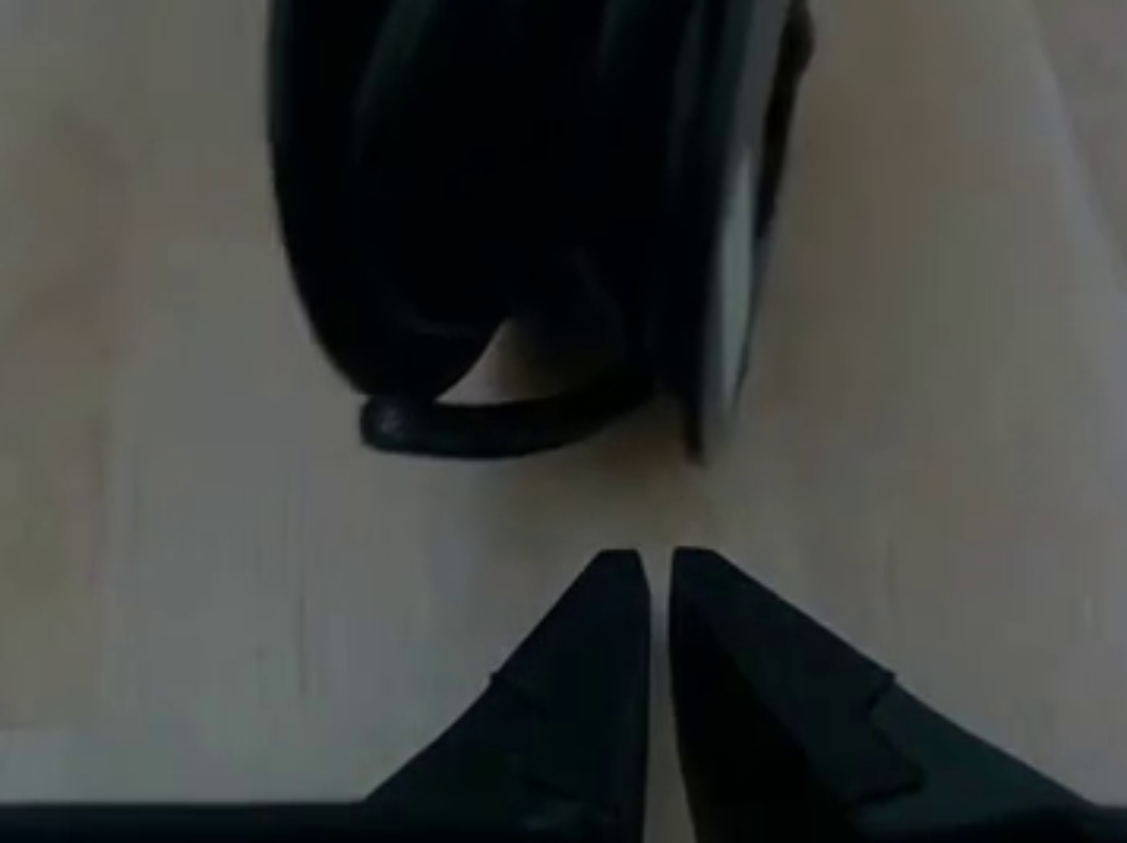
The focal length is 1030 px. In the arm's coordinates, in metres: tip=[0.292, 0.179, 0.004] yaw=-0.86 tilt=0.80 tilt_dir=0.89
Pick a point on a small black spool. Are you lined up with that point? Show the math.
Small black spool: at (541, 1)
Spot straight below the gripper: (662, 595)
Offset right in the picture ~ -0.002 m
Offset up in the picture ~ 0.030 m
Picture right, in the arm's axes = (cos(yaw), sin(yaw)) = (cos(-0.86), sin(-0.86)) = (0.652, -0.758)
Picture up, in the arm's axes = (-sin(yaw), cos(yaw)) = (0.758, 0.652)
Move = offset right * picture right + offset up * picture up = -0.002 * (0.652, -0.758) + 0.030 * (0.758, 0.652) = (0.021, 0.021) m
Goal = tip + move = (0.292, 0.179) + (0.021, 0.021) = (0.313, 0.200) m
Distance to move = sqrt(0.021**2 + 0.021**2) = 0.030 m
Lined up (within 0.02 m)? 0.030 >= 0.02, so no
